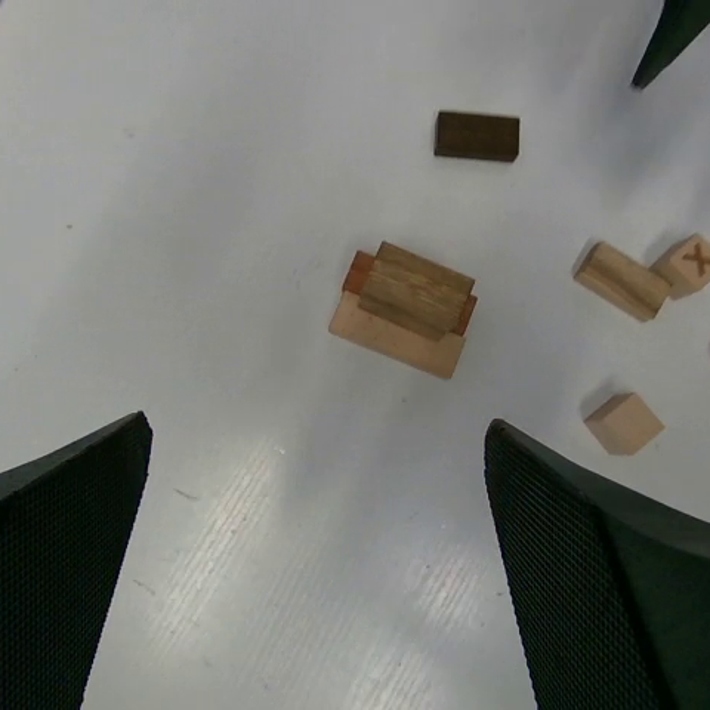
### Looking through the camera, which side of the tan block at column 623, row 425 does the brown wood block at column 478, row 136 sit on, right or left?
Left

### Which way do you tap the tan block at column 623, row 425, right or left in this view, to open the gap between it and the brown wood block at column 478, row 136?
Right

